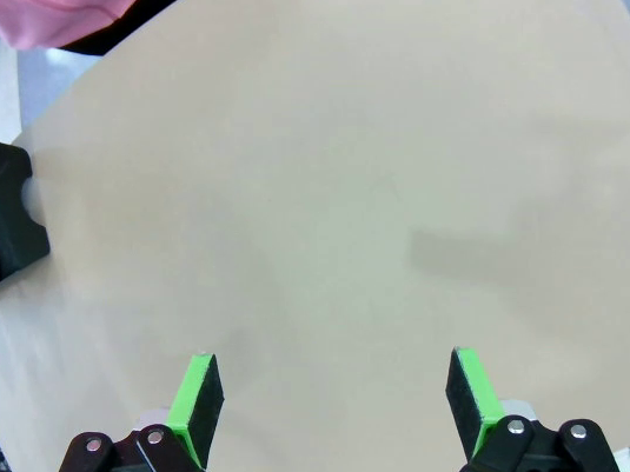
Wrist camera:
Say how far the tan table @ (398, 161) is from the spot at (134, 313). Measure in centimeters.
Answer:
As the crow flies, the tan table @ (398, 161) to the spot at (134, 313) is 34.1 cm.
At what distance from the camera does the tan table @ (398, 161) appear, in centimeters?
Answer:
The distance between the lens and the tan table @ (398, 161) is 35.4 cm.
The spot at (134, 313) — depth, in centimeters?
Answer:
Along the camera's viewing axis, the spot at (134, 313) is 46.7 cm out.
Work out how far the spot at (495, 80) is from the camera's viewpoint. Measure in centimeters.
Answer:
The spot at (495, 80) appears at a camera distance of 32.0 cm.
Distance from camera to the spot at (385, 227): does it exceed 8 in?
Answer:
Yes
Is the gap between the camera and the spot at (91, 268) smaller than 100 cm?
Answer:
Yes
